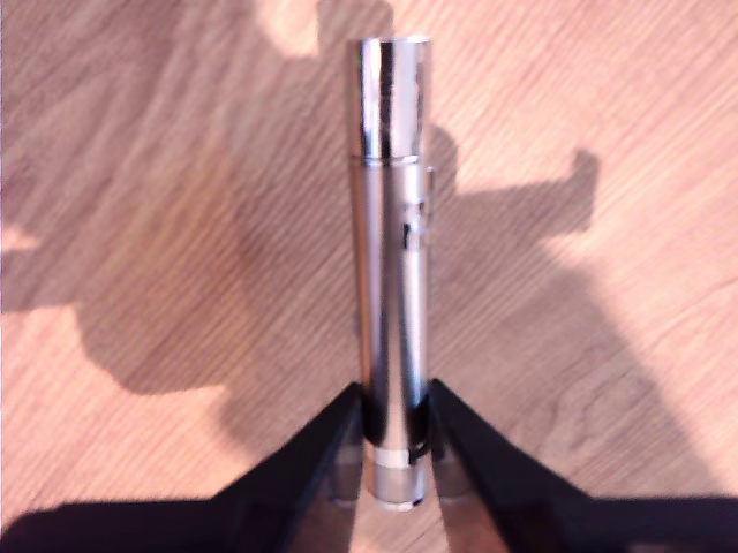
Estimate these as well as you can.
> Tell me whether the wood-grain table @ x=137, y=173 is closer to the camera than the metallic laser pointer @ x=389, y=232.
no
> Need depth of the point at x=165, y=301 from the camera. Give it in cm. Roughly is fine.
about 14 cm
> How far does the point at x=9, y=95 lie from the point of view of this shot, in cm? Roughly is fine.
about 11 cm
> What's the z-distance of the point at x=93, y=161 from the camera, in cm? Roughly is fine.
about 12 cm
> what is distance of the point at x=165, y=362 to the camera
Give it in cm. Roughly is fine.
about 15 cm
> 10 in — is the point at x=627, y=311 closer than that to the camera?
yes
